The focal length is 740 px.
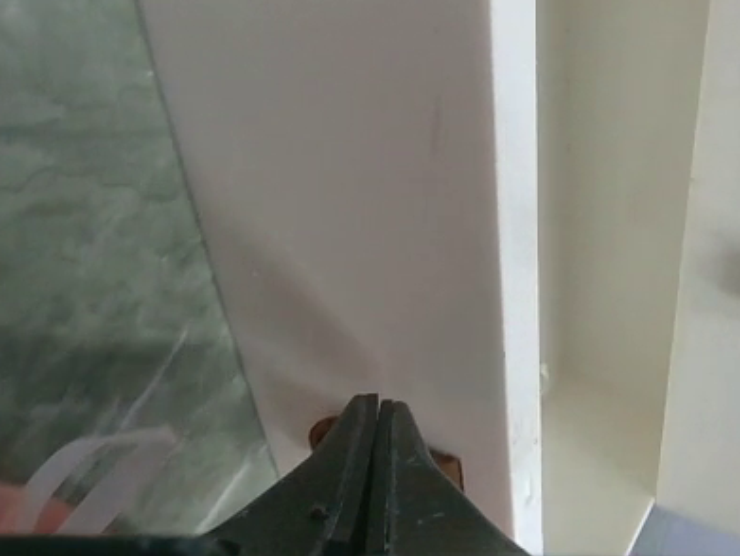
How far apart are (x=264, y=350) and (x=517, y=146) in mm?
89

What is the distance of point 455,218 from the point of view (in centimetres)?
12.3

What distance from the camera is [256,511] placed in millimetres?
87

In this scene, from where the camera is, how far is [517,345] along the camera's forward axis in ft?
0.439

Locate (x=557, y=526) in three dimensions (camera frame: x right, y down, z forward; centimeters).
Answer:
(7.4, 9.8, 28.3)

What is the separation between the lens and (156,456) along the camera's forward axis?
16.8 cm

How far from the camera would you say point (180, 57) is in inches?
5.73

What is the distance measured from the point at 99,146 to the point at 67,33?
20 mm

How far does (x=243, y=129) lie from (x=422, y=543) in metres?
0.093

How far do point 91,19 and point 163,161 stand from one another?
3.0cm

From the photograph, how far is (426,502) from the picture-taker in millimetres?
89

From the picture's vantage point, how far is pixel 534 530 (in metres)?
0.166

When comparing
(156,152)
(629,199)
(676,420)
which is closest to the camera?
(156,152)

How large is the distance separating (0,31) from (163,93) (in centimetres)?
3.4

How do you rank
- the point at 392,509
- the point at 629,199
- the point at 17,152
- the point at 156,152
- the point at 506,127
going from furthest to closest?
the point at 629,199 → the point at 156,152 → the point at 17,152 → the point at 506,127 → the point at 392,509

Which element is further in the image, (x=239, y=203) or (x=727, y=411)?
(x=727, y=411)

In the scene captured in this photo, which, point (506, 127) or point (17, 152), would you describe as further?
point (17, 152)

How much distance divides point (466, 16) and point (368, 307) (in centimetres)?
6.2

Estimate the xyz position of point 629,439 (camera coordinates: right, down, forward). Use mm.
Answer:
(106, 66, 294)

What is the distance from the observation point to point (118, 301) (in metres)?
0.155

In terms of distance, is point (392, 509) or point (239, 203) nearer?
point (392, 509)

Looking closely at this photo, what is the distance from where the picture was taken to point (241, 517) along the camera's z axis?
86mm

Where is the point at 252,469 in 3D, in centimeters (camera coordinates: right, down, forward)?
(-3.2, 5.3, 20.1)
